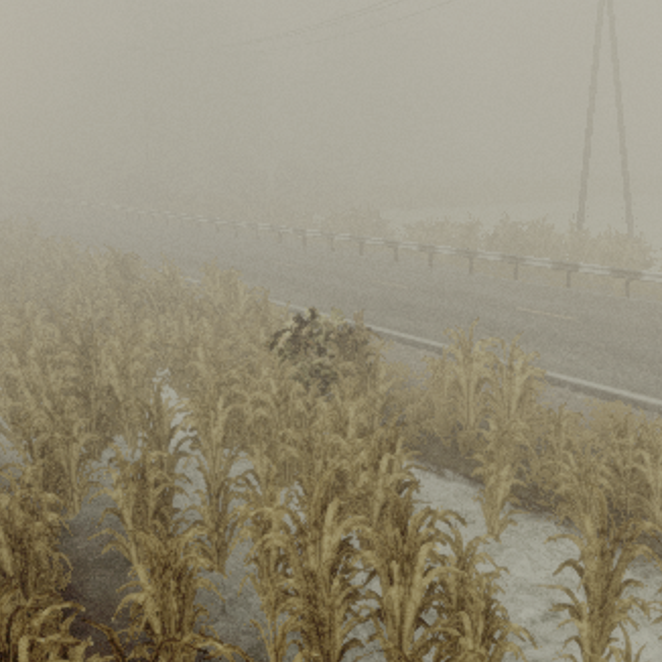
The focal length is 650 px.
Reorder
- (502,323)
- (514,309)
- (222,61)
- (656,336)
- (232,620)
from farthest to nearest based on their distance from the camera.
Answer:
(222,61)
(514,309)
(502,323)
(656,336)
(232,620)

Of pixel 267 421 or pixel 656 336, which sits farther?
pixel 656 336

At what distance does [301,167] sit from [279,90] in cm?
2262

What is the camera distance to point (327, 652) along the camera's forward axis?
551 cm

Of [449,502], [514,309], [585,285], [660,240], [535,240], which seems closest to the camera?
[449,502]

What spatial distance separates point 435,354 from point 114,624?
9.38 meters

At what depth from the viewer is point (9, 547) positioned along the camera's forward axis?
254 inches

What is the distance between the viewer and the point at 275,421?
30.6 feet

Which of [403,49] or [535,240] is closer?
[535,240]

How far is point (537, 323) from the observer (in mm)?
15832

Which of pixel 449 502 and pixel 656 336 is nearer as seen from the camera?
pixel 449 502

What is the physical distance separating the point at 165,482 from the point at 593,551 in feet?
16.2

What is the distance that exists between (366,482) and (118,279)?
44.5ft

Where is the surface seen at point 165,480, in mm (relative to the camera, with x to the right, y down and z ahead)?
(-1957, 1818, 7902)

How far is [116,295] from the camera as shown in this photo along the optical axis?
16283mm

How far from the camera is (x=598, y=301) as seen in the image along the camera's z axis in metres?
18.0

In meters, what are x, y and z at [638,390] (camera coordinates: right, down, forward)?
(5.72, 1.12, 11.54)

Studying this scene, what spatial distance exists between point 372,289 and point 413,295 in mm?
1575
